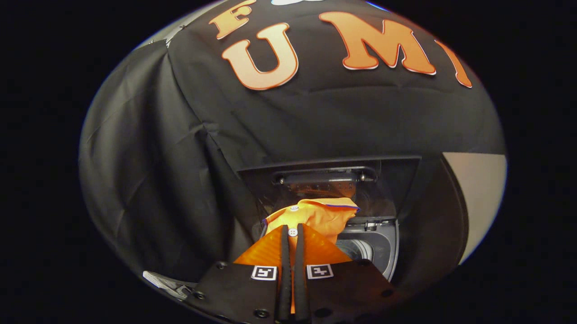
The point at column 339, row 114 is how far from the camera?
46.9 centimeters, roughly.

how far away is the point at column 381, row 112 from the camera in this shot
It's 40.4 centimeters away.

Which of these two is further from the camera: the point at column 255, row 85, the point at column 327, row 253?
The point at column 255, row 85 is the farther one.

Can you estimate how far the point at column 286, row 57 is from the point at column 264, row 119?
31.3 centimeters or so.

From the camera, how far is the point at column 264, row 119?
It's roughly 59.1 centimeters from the lens.

